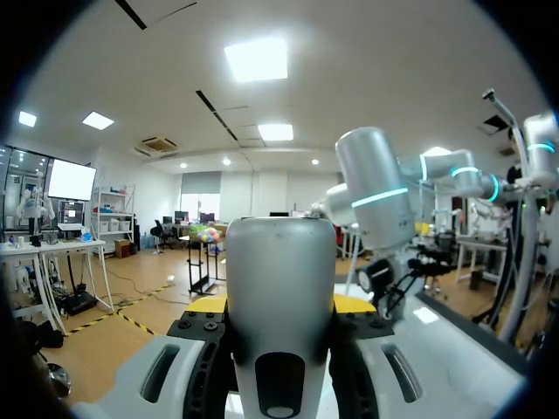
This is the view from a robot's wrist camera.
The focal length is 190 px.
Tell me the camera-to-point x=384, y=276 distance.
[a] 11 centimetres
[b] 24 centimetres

[b] 24 centimetres

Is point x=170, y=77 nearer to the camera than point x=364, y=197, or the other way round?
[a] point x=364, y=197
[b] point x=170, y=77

[a] point x=364, y=197

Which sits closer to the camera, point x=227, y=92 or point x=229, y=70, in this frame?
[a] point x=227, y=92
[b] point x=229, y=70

[b] point x=229, y=70

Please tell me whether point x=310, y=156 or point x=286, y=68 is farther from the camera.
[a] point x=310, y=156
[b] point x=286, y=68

[a] point x=310, y=156

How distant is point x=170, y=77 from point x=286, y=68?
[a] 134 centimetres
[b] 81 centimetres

[a] 134 centimetres

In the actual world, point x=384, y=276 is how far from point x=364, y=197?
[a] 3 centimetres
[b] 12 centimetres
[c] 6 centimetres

[b] 12 centimetres

